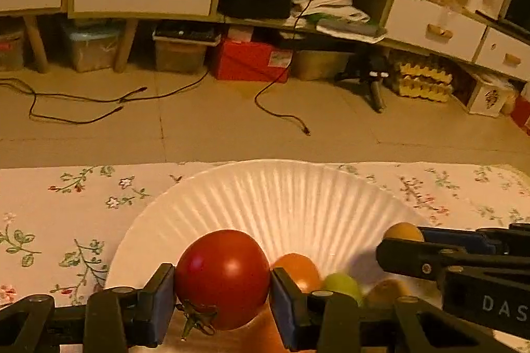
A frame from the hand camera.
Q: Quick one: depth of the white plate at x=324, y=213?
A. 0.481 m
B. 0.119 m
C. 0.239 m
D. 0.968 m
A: C.
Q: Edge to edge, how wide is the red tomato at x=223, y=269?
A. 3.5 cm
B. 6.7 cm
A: A.
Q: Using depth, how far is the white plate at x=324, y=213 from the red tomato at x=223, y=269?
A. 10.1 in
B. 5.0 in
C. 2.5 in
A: B.
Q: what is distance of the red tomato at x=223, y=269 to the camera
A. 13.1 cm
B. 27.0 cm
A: A.
